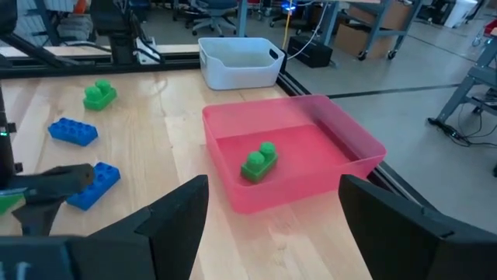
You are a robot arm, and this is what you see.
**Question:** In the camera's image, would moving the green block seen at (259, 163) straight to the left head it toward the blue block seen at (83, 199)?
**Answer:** yes

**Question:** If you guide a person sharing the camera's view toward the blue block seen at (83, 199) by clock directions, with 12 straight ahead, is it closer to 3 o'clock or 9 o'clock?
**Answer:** 9 o'clock

